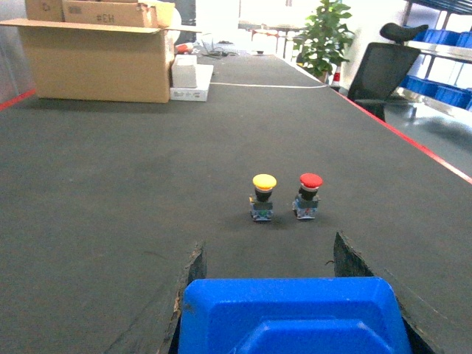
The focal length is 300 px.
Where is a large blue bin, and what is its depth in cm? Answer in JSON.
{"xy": [336, 315], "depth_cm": 6.3}
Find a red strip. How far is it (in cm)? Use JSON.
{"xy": [9, 103], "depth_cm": 98.3}
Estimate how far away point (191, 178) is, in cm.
64.4
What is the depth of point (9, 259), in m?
0.420
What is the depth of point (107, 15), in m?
0.953
